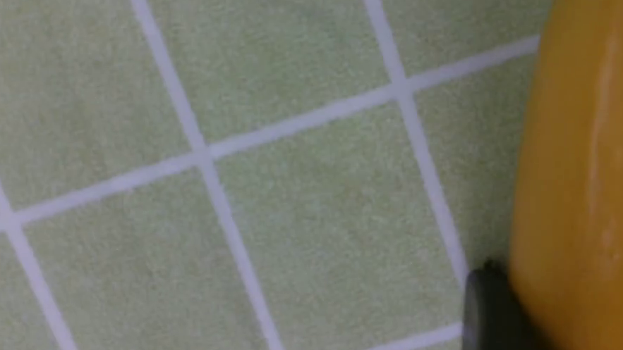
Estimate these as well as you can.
Calculate the distance from the point at (x=225, y=170) to the point at (x=153, y=175). Use mm. No need to be exact.
Answer: 15 millimeters.
What's the range from the camera to the point at (x=225, y=170) in mm? No need to be exact.
Answer: 130 millimeters.
What depth would a depth sensor at the camera report for the point at (x=153, y=175) in mm? No need to be exact.
Answer: 131 millimeters.
what is distance of the point at (x=107, y=44) to the camera
Use mm. No need to be exact.
Answer: 126 millimeters.
How far does the point at (x=190, y=58) lie from the point of view of this shot in mm? No need to be exact.
Answer: 126 millimeters.
what is distance of the point at (x=475, y=194) to the camera
Use mm. No need to be exact.
Answer: 128 millimeters.
Depth of the point at (x=112, y=324) from the viewer in mm? No need to be exact.
Answer: 139 millimeters.
Quick one: depth of the point at (x=135, y=224) in mm? No need to be exact.
Answer: 134 millimeters.
